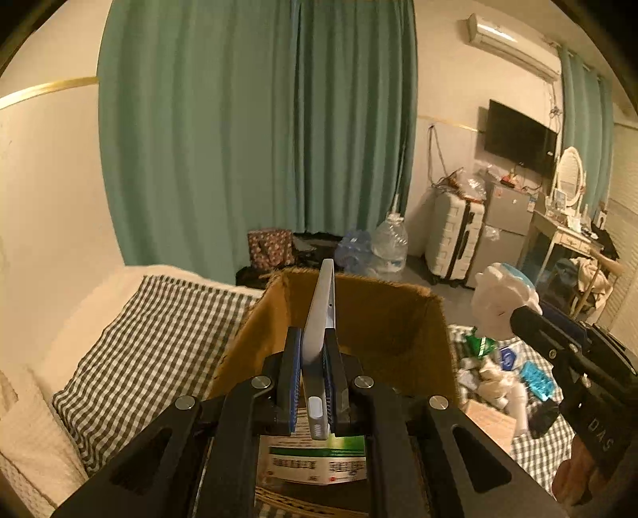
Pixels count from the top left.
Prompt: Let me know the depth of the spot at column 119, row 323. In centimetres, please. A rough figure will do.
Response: About 40 cm

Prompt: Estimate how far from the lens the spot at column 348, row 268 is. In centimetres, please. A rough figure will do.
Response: About 160 cm

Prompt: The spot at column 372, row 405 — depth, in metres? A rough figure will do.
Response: About 0.07 m

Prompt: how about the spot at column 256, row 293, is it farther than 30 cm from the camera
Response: Yes

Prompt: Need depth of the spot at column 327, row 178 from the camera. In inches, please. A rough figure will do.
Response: About 74 in

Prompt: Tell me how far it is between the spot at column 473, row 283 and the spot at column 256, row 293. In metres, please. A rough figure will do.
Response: About 1.63 m

